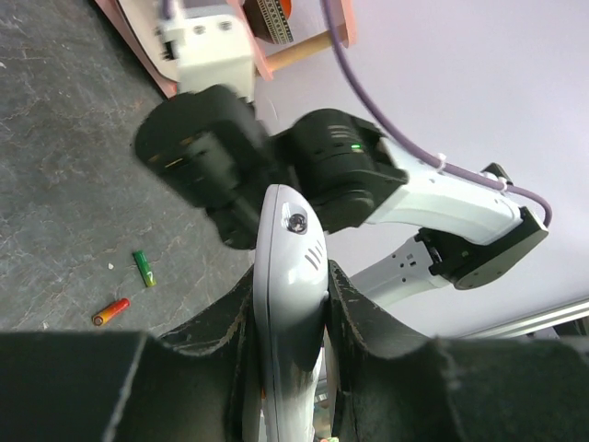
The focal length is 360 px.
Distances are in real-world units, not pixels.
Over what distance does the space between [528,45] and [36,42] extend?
87.1 centimetres

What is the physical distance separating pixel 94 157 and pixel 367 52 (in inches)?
24.43

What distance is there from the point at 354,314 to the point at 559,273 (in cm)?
93.8

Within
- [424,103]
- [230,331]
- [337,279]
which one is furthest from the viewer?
[424,103]

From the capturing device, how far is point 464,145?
801mm

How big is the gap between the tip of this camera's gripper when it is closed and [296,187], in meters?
0.11

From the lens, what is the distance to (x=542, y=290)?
829 millimetres

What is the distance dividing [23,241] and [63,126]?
0.15 meters

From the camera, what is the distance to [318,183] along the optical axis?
23.6 centimetres

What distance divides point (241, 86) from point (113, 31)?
0.39 metres

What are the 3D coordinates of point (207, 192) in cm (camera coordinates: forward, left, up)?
(22.4, 5.8, 1.8)

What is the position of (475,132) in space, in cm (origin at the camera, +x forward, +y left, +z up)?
(79.5, -38.8, 19.9)

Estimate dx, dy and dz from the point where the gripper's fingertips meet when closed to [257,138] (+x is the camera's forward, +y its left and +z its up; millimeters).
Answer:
(68, 24, 70)

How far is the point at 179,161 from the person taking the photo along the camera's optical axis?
200 mm

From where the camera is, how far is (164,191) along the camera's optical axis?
531 millimetres

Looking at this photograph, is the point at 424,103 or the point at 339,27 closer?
the point at 339,27

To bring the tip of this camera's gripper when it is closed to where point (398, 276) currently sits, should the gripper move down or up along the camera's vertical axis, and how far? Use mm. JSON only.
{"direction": "down", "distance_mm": 49}

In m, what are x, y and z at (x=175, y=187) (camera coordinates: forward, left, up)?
(0.217, 0.075, 0.021)

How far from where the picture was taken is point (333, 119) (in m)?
0.26

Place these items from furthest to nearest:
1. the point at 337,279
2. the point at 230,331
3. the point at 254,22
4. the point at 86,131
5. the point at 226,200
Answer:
the point at 254,22 > the point at 86,131 > the point at 226,200 > the point at 337,279 > the point at 230,331

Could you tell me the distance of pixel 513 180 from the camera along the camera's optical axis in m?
0.80

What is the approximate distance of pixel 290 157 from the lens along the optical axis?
268 mm

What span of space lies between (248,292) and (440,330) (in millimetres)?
865

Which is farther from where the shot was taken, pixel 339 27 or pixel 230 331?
pixel 339 27

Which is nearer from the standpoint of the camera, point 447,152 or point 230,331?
point 230,331

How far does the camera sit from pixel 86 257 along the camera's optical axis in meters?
0.34

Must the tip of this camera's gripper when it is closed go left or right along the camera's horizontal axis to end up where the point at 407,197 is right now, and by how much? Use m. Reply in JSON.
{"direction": "right", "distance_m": 0.086}
